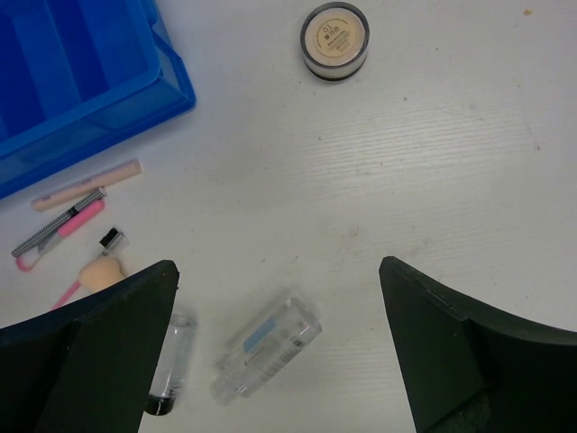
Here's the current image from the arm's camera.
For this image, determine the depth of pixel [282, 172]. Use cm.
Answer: Looks like 34.8 cm.
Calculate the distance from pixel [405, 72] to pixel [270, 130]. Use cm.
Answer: Looks like 13.7 cm.
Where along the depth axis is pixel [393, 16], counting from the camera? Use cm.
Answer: The depth is 33.2 cm.
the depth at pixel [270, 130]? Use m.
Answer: I'd say 0.350 m.
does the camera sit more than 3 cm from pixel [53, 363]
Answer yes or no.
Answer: Yes.
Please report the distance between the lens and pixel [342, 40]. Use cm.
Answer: Roughly 31.4 cm.
